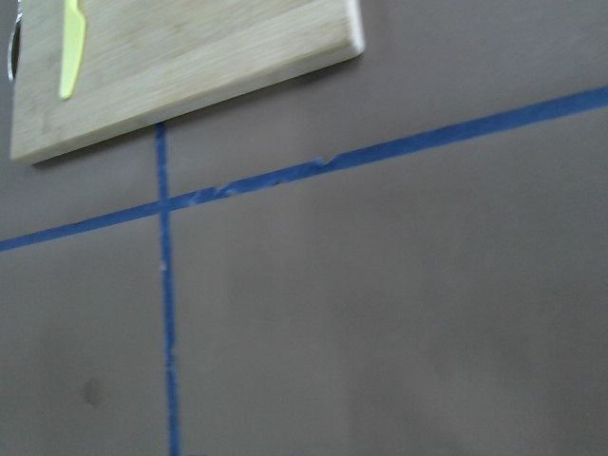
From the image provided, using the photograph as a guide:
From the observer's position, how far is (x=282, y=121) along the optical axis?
0.946 ft

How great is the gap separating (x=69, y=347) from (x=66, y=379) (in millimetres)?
25

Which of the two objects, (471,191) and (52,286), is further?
(52,286)

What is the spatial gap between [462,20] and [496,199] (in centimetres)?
10.4

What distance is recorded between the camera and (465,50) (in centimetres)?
24.1

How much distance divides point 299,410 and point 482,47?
8.99 inches

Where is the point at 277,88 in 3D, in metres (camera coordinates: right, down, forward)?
(-0.018, -0.092, 0.294)

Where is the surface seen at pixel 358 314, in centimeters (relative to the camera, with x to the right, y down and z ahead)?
(3.0, 5.0, 24.8)

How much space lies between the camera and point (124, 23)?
348mm

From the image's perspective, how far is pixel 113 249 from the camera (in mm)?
343

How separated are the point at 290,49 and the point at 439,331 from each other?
0.188m

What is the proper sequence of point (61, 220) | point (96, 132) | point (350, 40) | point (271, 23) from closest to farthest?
1. point (350, 40)
2. point (271, 23)
3. point (96, 132)
4. point (61, 220)

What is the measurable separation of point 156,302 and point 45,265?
5.27 inches

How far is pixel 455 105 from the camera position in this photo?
9.44 inches

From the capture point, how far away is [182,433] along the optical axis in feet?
0.954

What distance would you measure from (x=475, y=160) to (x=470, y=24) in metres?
0.078

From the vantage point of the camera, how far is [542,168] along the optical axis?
21.7 centimetres

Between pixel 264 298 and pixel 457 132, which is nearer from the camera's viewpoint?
pixel 457 132

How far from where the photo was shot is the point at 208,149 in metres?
0.313

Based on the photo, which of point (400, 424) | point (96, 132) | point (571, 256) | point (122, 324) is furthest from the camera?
point (96, 132)

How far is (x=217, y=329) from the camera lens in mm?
290

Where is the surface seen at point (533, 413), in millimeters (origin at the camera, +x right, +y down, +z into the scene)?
(106, 87, 204)

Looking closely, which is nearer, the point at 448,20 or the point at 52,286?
the point at 448,20
